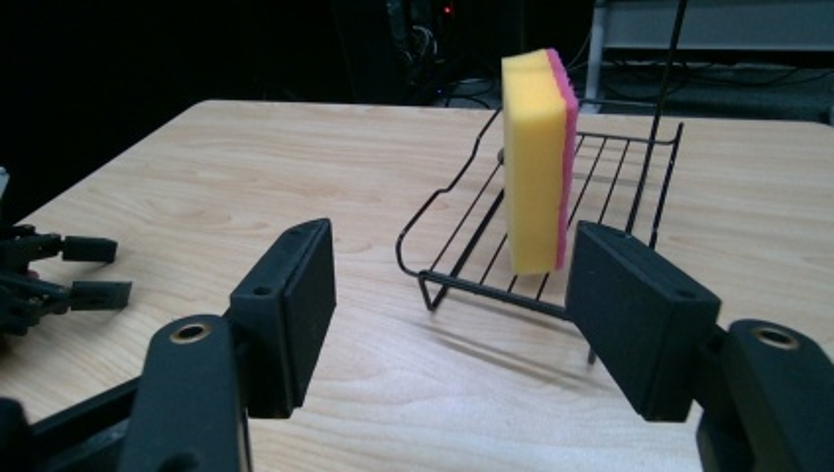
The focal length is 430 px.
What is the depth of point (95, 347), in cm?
33.6
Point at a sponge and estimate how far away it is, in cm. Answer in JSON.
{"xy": [539, 99], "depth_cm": 19.7}
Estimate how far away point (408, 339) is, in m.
0.284
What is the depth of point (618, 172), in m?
0.360
